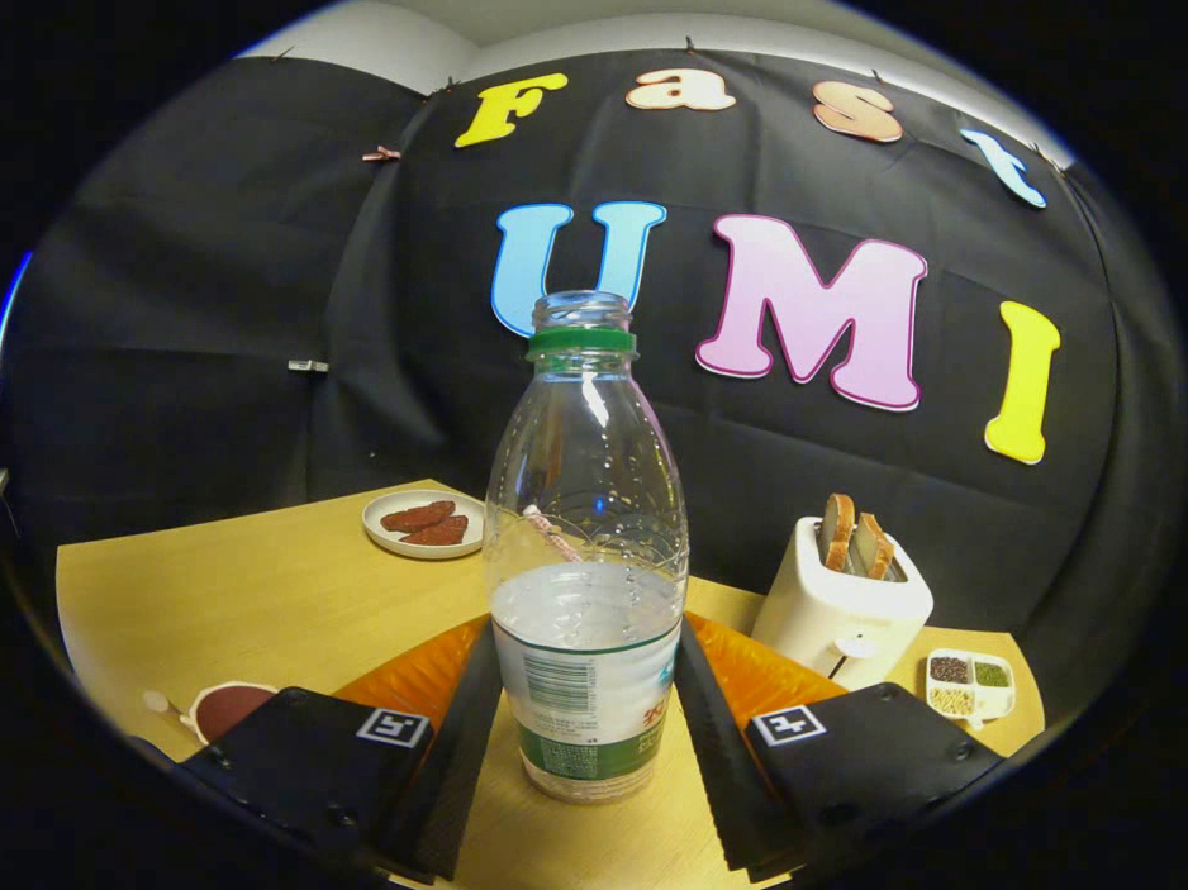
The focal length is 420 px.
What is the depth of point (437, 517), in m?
0.589
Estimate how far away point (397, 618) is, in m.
0.352
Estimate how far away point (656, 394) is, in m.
0.614
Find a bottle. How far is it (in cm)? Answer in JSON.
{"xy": [584, 550], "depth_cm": 9.8}
